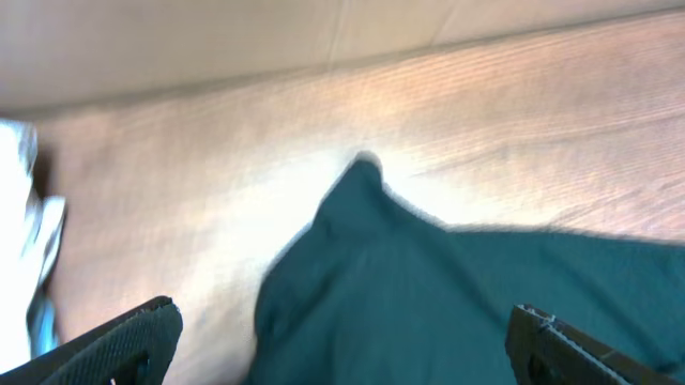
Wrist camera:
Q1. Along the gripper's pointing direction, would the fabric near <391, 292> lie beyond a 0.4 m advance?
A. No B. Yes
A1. A

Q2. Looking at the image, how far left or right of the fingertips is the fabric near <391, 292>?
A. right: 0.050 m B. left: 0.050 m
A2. A

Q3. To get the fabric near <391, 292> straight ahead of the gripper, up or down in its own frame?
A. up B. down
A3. B

